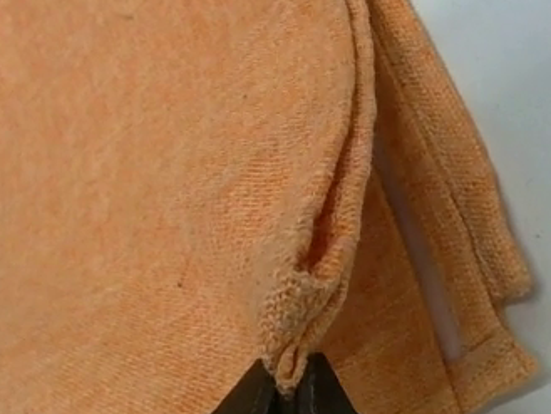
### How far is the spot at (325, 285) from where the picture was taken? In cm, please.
14.4 cm.

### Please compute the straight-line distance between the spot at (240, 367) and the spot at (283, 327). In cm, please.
11.1 cm.

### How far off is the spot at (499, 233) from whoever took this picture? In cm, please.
18.5 cm.

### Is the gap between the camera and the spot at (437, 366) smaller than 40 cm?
Yep.

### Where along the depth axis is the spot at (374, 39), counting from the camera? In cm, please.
21.5 cm.

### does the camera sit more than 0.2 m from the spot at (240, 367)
Yep.

